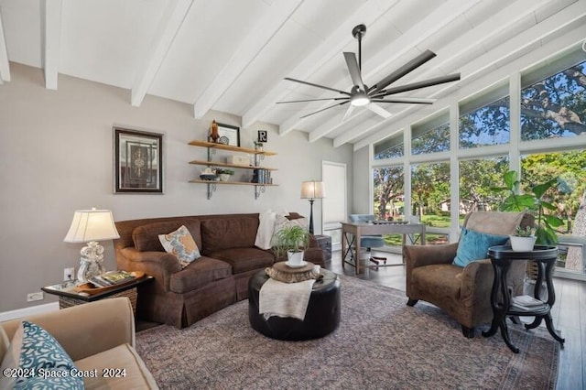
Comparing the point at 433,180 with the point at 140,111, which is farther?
the point at 433,180

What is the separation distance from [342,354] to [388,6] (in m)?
3.21

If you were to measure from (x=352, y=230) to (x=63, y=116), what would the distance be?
4.06m

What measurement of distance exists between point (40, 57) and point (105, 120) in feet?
2.53

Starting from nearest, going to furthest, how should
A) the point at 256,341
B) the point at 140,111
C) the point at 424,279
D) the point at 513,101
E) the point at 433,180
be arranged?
the point at 256,341 → the point at 424,279 → the point at 140,111 → the point at 513,101 → the point at 433,180

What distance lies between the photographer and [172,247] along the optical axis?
297 centimetres

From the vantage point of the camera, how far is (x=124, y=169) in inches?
134

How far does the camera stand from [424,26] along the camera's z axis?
3174 millimetres

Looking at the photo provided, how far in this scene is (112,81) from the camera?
3287 millimetres

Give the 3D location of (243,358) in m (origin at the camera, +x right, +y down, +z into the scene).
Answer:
(-0.37, 1.21, 2.07)

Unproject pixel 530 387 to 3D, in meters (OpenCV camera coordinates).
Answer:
(1.48, 1.20, 1.75)

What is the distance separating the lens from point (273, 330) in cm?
231

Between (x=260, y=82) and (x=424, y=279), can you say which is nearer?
(x=424, y=279)

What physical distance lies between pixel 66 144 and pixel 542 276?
477cm

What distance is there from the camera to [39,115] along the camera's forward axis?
2.88 metres

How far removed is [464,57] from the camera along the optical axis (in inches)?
164

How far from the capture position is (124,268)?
9.84 ft

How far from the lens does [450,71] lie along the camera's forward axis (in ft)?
14.5

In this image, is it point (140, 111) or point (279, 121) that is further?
point (279, 121)

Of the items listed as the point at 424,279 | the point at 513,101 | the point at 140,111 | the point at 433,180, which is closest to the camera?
the point at 424,279

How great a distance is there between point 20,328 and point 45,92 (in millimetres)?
2901

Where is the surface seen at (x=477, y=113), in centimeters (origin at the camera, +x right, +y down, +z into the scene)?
(319, -140, 484)

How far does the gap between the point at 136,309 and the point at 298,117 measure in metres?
3.56
